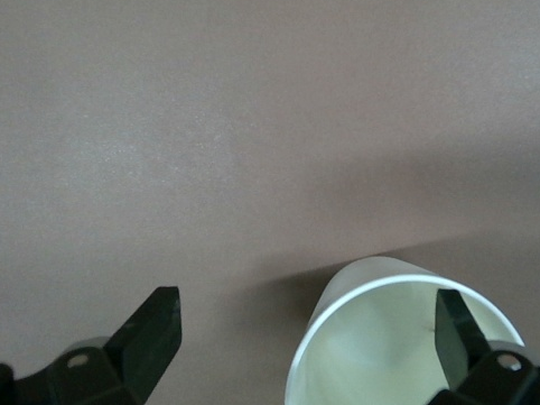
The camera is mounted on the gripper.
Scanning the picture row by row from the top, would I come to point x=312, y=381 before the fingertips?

No.

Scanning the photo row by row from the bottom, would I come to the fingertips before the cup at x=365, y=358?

No.

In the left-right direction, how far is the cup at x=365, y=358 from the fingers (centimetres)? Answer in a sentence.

The side-to-side move that centers the gripper on the cup at x=365, y=358 is 2.5 centimetres to the right.

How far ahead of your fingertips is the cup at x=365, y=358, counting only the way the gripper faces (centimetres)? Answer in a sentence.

The approach-axis offset between the TCP and the cup at x=365, y=358 is 3.8 centimetres.

